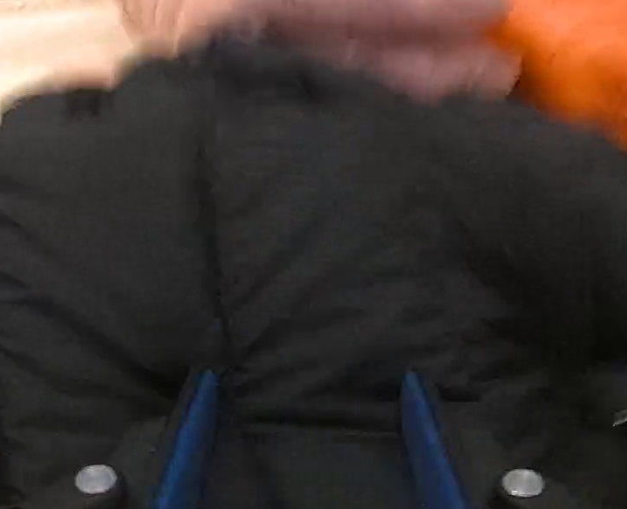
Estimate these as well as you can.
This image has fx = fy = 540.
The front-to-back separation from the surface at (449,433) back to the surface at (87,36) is 349 mm.
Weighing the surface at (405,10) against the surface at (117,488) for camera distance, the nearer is the surface at (117,488).
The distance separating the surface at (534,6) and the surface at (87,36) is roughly 388 mm.
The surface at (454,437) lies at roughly 90 mm from the camera.
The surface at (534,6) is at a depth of 324 mm.
